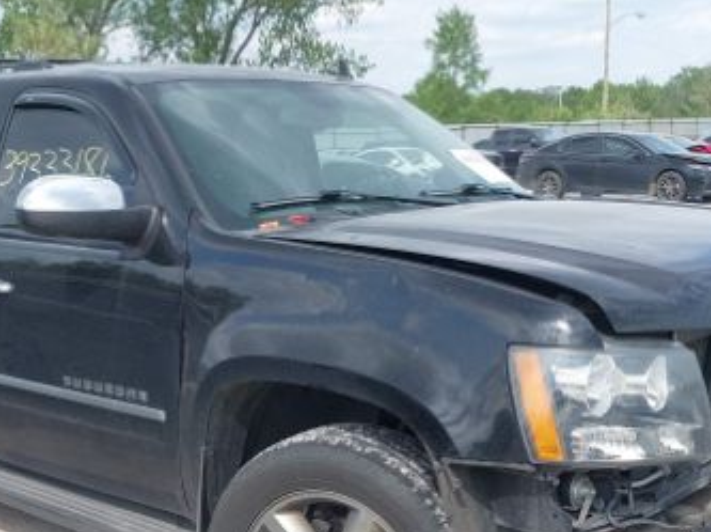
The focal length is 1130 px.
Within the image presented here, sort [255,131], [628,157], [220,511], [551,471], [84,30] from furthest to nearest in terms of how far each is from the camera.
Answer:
[84,30]
[628,157]
[255,131]
[220,511]
[551,471]

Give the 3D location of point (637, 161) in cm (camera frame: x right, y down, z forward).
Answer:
(550, -203, 2271)

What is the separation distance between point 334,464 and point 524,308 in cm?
67

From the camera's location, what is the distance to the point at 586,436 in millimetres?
2734

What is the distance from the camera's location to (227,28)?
5583 centimetres

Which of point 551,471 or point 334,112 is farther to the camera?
point 334,112

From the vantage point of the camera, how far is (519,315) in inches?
110

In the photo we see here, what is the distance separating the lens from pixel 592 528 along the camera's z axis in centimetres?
277

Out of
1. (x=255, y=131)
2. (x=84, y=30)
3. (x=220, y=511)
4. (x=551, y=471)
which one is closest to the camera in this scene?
(x=551, y=471)

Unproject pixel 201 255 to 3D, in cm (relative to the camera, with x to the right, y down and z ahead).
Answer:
(-47, -3, 343)

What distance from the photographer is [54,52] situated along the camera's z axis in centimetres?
4031

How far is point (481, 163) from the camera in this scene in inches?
185

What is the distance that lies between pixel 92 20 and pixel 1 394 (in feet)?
173

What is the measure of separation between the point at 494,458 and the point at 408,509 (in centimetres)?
28

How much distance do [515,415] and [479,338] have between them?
0.21 meters

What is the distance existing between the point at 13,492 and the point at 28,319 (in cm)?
67

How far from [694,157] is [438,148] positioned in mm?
18799

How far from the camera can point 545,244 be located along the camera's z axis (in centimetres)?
315

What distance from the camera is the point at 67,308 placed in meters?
3.80

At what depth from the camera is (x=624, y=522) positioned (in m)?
2.81

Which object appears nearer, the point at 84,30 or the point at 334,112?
the point at 334,112

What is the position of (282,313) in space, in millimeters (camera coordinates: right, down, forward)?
(-204, 132, 3167)

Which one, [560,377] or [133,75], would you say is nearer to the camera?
[560,377]
